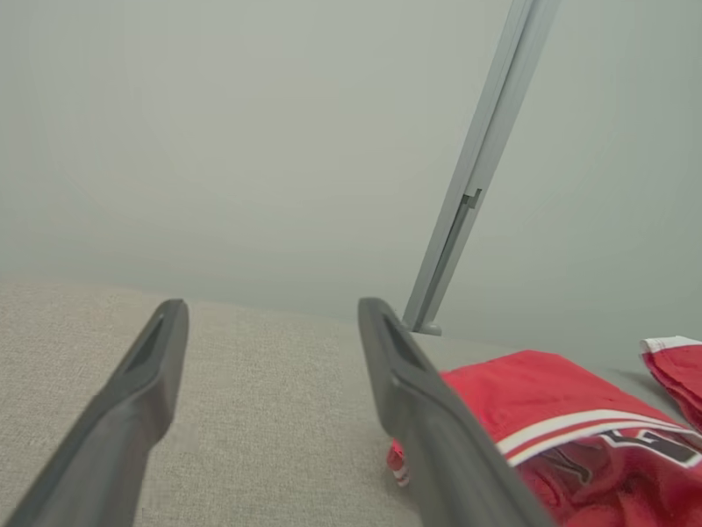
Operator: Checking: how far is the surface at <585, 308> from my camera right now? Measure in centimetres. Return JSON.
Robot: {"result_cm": 89.1}
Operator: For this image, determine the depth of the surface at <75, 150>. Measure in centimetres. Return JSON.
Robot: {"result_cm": 59.8}
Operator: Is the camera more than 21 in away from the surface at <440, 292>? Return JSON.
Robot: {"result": true}
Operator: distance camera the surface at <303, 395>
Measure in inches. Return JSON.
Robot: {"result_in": 13.5}
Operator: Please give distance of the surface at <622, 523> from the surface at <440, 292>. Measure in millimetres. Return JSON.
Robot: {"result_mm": 609}
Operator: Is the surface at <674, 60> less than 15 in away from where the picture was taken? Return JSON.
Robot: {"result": false}
